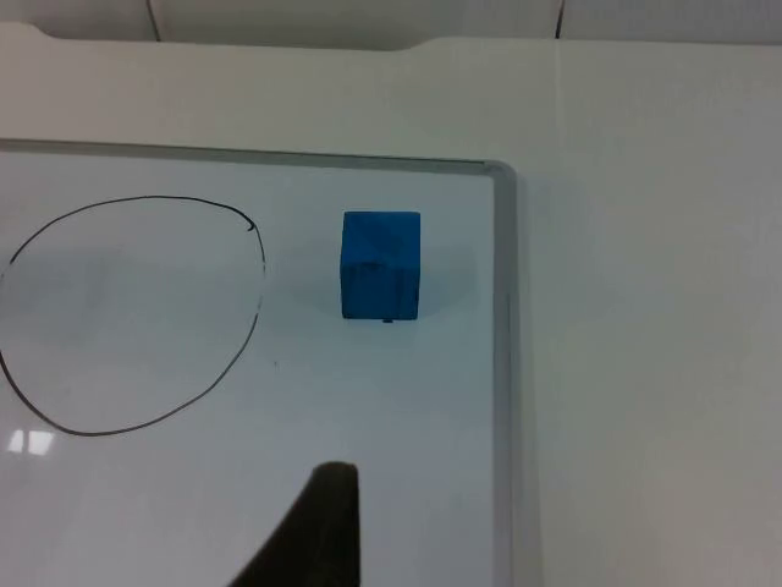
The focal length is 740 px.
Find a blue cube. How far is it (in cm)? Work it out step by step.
Location: (381, 241)
Edge pixels: (380, 212), (380, 318)
Size in the image = 318 - 212 = 106 px
True size ~ 6.8 cm
Distance from the camera = focal length * true size / size in the image = 740 * 6.8 / 106 = 47.5 cm
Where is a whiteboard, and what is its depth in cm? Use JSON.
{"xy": [131, 302], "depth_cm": 49.7}
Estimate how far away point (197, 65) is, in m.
0.692
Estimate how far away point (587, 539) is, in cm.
38.7
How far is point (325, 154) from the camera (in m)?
0.599
